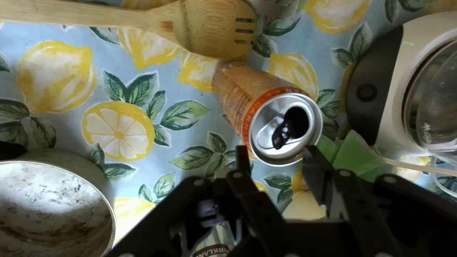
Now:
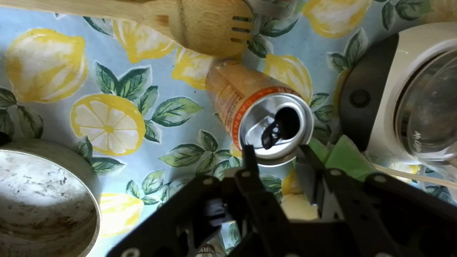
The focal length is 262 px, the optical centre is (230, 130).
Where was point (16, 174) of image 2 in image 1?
[32, 183]
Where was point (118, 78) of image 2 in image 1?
[126, 85]
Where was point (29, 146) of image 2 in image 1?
[43, 156]
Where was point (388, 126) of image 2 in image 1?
[396, 119]
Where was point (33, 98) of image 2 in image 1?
[45, 109]
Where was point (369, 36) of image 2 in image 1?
[373, 30]
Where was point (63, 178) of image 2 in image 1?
[77, 185]
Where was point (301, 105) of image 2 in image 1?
[309, 104]
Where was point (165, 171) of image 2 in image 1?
[176, 174]
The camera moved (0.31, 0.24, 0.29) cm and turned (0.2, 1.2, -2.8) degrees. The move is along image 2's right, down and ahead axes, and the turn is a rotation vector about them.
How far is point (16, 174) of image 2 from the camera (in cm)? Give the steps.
In image 1: (32, 183)
Lens distortion: small
Without the rotation = (32, 183) rotated by (-0.2, -1.2, 2.8) degrees = (21, 175)
Disparity in x = 21 - 16 = 5 px, too small to triangulate
Depth by eye ≈ 29.5 cm
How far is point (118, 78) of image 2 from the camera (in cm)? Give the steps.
In image 1: (126, 85)
Lens distortion: small
Without the rotation = (126, 85) rotated by (-0.2, -1.2, 2.8) degrees = (122, 80)
Disparity in x = 122 - 118 = 4 px, too small to triangulate
Depth by eye ≈ 28.3 cm
